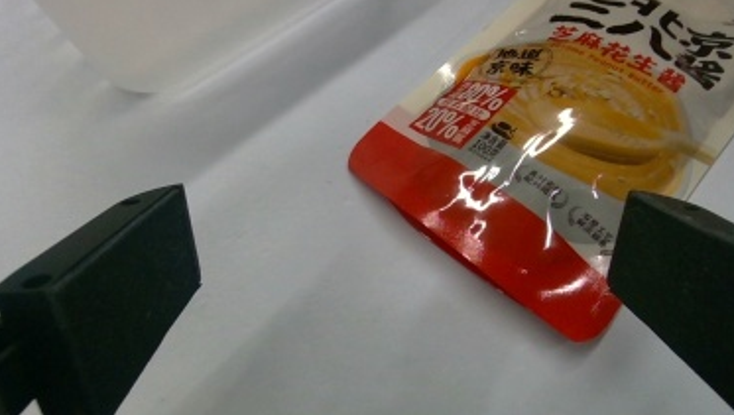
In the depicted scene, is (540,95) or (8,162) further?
(8,162)

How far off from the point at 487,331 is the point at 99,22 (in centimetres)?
15.3

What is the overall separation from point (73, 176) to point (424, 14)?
15.2 cm

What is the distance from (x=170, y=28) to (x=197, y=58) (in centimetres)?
1.7

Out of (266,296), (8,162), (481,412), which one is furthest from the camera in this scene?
(8,162)

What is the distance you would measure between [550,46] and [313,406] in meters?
0.138

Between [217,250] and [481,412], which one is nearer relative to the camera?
[481,412]

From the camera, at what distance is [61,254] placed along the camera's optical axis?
0.064m

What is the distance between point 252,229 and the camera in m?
0.140

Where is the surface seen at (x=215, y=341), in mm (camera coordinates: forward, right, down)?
(123, -44, 39)

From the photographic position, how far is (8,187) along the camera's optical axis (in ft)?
0.515

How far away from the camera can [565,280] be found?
0.373 ft

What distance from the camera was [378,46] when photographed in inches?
6.94

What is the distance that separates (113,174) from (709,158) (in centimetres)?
20.2

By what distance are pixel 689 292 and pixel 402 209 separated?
7.6 centimetres

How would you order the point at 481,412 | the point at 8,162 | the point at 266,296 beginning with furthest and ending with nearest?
the point at 8,162 > the point at 266,296 > the point at 481,412

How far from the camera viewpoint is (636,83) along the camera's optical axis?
133mm

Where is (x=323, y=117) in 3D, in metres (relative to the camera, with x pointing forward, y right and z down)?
(0.160, -0.016, -0.034)

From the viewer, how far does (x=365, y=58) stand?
17.4cm

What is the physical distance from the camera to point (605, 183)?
0.398 ft

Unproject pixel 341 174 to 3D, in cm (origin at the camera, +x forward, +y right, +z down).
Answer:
(14.8, -0.9, -1.1)

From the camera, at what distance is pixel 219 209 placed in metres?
0.145

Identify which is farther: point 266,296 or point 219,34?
point 219,34
